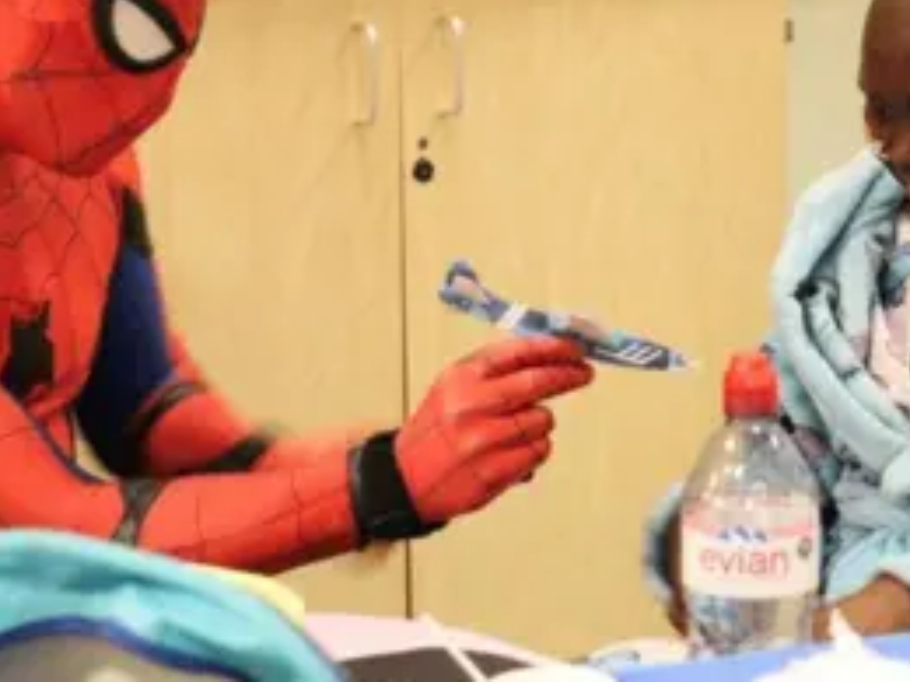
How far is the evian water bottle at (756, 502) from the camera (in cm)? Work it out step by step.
Edge pixels: (748, 351), (747, 651)
True size ≈ 17.4 cm
Size in pixels = sqrt((748 - 747)^2 + (651 - 351)^2) = 300 px
Focal length ≈ 2590 px
Depth = focal length * true size / size in pixels = 2590 * 17.4 / 300 = 150.2 cm
